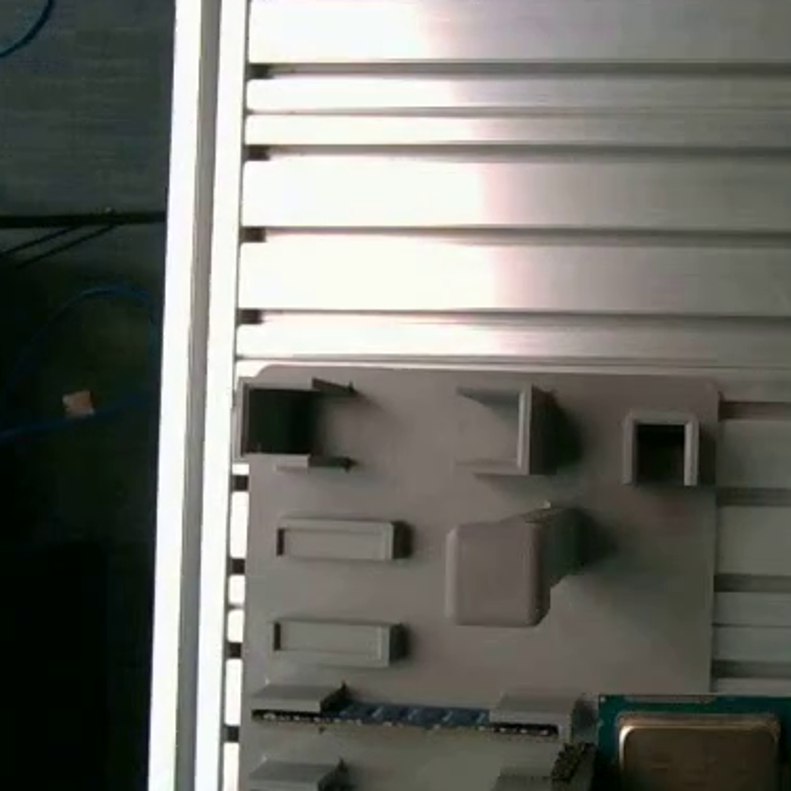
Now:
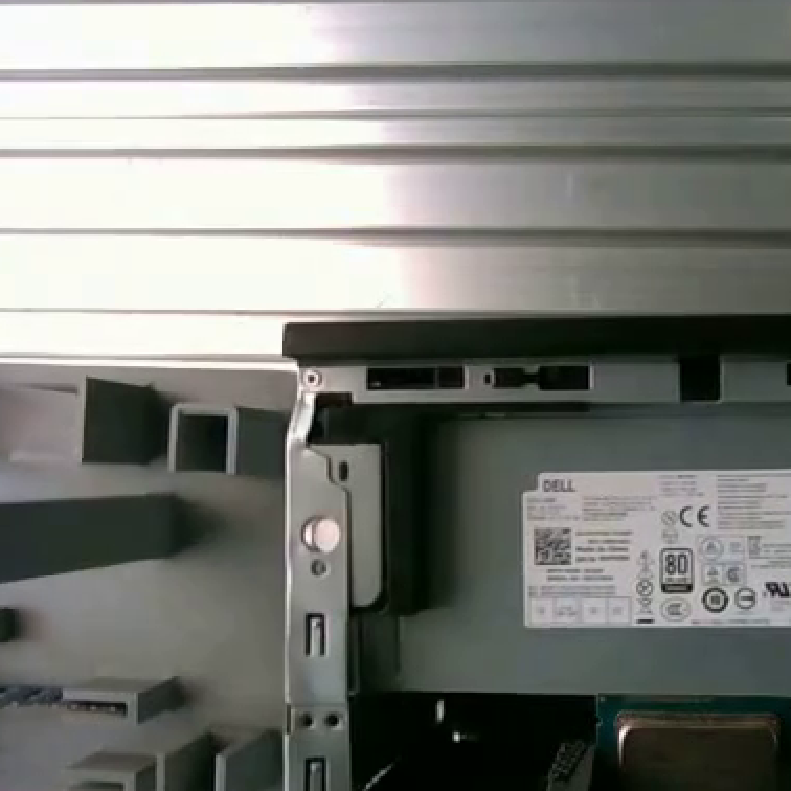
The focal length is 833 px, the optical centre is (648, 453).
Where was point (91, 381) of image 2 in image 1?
[532, 388]
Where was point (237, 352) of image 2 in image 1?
[636, 358]
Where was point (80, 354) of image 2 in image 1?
[472, 359]
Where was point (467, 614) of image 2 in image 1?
out of view
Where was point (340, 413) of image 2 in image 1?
out of view
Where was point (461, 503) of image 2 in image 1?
out of view
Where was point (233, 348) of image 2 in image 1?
[632, 354]
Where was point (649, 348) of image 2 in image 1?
out of view
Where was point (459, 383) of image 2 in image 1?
out of view
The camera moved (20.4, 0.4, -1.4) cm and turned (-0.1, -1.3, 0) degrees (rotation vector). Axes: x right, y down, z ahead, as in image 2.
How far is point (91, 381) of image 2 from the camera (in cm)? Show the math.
Same point in image 1: (532, 388)
Lens distortion: too large to triangulate
Depth ~ 36.0 cm
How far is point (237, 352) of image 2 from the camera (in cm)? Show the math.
Same point in image 1: (636, 358)
Lens distortion: small
With the camera's turn undone = (636, 358) rotated by (0.1, 1.3, 0) degrees = (655, 357)
Shift in x = 655 - 237 = 418 px
Pixels from centre = 655 - 648 = 7 px
Depth = (focal length * move right - pixels from centre * move ahead) / shift = (833 * 20.4 - 7 * (-1.4)) / 418 = (16993.2 - (-9.8)) / 418 = 17003 / 418 = 40.7 cm
